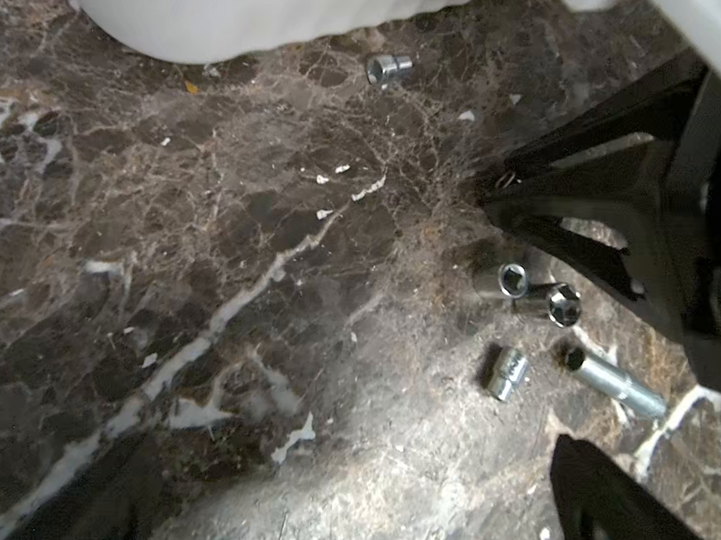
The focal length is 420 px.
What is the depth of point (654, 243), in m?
0.10
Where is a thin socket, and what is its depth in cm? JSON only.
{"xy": [595, 370], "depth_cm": 17.2}
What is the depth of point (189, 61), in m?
0.15
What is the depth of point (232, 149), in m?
0.16
